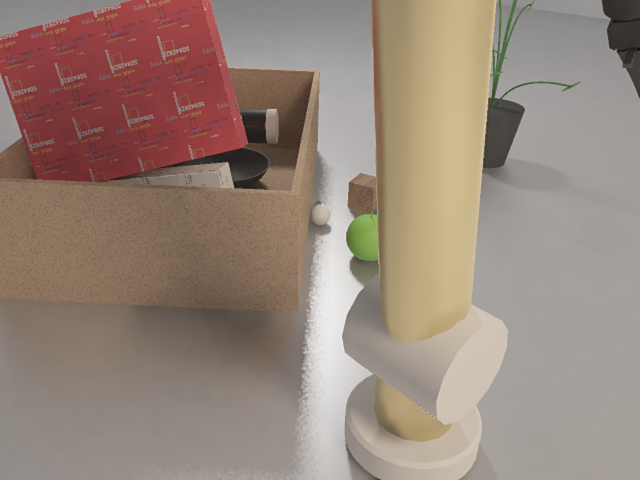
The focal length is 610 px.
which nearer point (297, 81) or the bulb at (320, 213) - the bulb at (320, 213)
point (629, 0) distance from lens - 23.0 inches
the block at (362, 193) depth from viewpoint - 41.3 inches
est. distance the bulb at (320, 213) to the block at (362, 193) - 3.9 inches
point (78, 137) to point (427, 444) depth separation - 10.5 inches
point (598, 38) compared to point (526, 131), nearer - point (526, 131)
